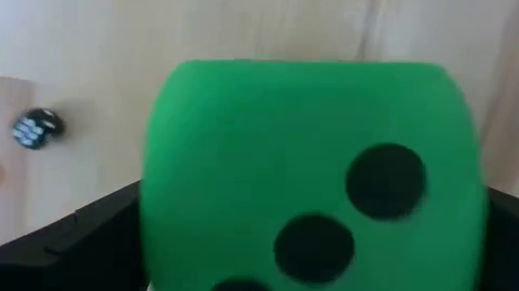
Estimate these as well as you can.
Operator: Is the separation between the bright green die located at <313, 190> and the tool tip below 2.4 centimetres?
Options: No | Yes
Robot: No
